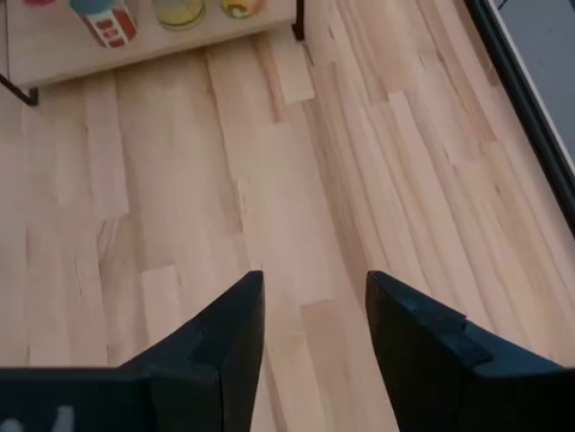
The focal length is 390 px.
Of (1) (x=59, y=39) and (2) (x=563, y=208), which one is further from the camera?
(1) (x=59, y=39)

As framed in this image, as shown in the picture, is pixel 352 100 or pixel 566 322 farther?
pixel 352 100

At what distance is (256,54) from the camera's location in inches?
22.25

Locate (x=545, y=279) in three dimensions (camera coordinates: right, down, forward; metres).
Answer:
(0.305, 0.074, 0.461)

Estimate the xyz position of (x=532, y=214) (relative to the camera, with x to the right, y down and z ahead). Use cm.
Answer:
(30.3, -0.2, 48.4)

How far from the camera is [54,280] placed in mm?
477

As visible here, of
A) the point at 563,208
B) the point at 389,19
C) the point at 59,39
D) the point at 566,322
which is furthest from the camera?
the point at 389,19

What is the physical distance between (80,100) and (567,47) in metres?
1.77

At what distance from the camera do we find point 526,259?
468mm

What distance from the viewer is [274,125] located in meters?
0.53

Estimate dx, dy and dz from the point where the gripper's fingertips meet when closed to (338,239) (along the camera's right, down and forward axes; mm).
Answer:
(53, 9, 373)

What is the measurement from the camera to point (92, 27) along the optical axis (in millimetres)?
490

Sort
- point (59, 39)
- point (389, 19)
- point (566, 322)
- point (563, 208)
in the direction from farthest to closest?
point (389, 19) → point (59, 39) → point (563, 208) → point (566, 322)

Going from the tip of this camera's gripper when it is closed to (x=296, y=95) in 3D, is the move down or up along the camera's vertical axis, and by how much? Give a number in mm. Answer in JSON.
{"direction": "up", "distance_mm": 186}

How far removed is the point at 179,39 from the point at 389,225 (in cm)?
37.2

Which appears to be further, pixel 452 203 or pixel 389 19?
pixel 389 19

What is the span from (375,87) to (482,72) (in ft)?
0.49

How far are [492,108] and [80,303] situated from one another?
58.7 cm

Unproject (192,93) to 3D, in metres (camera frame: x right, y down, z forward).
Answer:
(-0.134, -0.173, 0.550)

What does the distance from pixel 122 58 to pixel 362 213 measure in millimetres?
378

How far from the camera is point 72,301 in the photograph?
46.9 cm

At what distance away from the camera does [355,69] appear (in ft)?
1.81

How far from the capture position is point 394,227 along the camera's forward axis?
1.588 feet

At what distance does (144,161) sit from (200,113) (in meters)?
0.10

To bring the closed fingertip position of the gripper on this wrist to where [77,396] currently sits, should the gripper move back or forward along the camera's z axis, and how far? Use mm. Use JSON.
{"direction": "back", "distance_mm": 74}

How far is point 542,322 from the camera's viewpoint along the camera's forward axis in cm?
44.7

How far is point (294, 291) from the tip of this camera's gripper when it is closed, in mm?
363
